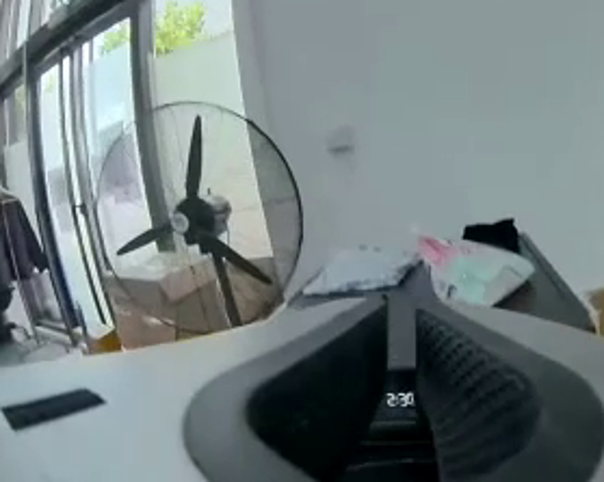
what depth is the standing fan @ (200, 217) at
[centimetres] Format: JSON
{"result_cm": 136.3}
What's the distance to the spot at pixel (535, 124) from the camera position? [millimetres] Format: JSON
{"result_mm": 1037}
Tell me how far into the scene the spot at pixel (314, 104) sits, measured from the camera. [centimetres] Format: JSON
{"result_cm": 142.5}
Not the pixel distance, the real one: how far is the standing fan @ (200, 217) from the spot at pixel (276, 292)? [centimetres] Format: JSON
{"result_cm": 42.6}
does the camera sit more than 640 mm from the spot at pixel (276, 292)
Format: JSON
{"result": true}
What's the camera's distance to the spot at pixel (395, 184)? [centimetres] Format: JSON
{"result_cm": 137.6}
